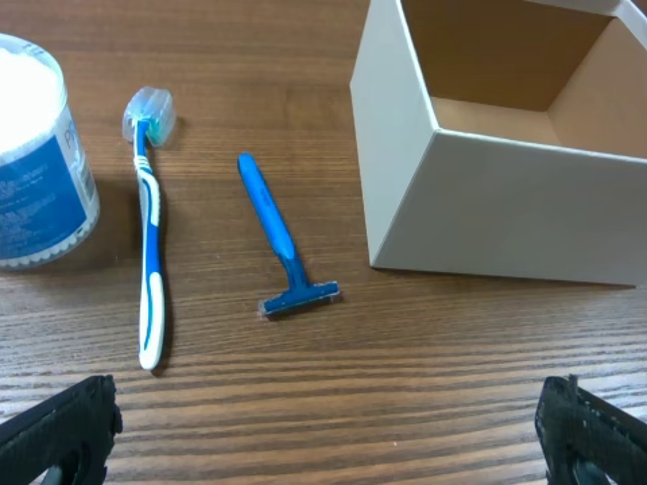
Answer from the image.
**distance from camera to point (383, 37) (m)? A rough figure will do. Number only.**
0.27

**For this photo, is point (267, 97) or point (426, 286) closer to the camera?**
point (426, 286)

**0.5 m — is point (240, 369) closer than that to the camera? (yes/no)**
yes

**How far is point (186, 352) from where the picture was taken (m)? A rough figure will do. Number only.**
0.21

